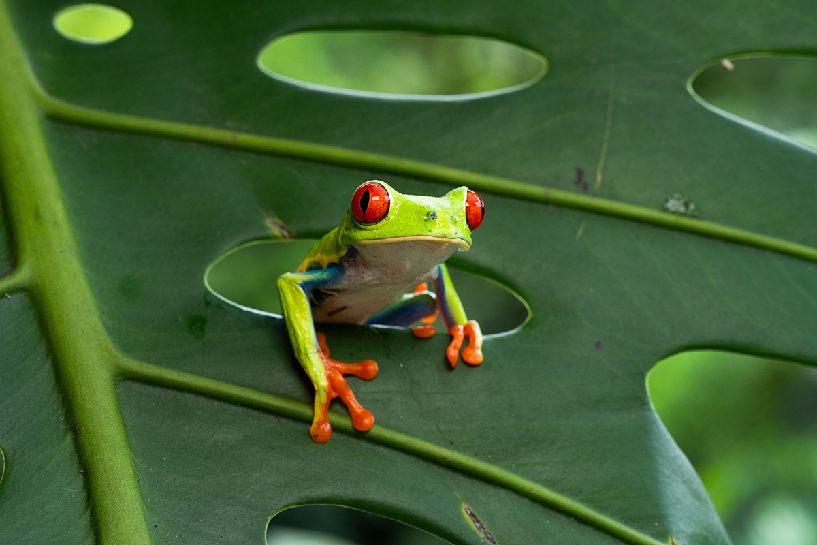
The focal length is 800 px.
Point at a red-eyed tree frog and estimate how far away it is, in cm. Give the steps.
Position in the image: (380, 285)
Opposite edges: (310, 432), (459, 187)
Apparent size = sqrt((459 - 310)^2 + (432 - 187)^2) = 287 px
True size: about 4.1 cm
Distance = focal length * true size / apparent size = 800 * 4.1 / 287 = 11.4 cm
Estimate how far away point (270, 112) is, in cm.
13.2
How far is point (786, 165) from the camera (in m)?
0.132
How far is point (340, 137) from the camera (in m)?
0.131
